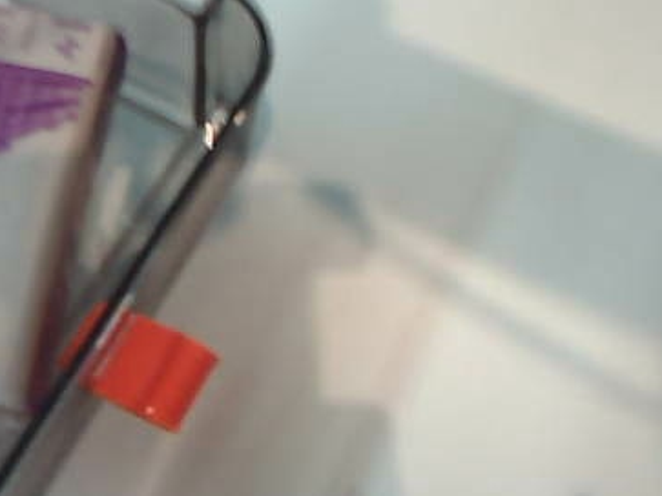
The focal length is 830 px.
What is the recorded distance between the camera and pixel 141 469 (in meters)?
0.212

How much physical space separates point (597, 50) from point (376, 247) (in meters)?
0.110

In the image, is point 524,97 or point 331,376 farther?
point 524,97

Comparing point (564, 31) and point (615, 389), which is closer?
point (615, 389)

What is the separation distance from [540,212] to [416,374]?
0.067 metres

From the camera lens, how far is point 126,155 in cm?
24.2

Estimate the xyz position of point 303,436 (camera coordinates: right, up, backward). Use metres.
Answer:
(-0.007, -0.050, -0.221)

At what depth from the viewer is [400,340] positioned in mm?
234

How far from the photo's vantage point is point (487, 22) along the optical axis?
0.910 ft

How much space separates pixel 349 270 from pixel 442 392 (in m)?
0.043

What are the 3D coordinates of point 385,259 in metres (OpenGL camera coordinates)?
(0.016, -0.003, -0.242)

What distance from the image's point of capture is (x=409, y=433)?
0.225 metres

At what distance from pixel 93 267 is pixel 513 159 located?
130 mm

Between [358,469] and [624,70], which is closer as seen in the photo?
[358,469]

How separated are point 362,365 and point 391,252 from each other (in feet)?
0.115

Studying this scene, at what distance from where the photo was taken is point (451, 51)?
0.271 m

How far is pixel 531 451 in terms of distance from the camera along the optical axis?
0.228 m

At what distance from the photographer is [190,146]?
247 millimetres

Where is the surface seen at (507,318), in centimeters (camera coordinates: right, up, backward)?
(5.2, -2.1, -24.0)

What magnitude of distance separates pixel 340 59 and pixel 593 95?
3.40 inches

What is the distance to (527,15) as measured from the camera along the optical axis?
281 mm
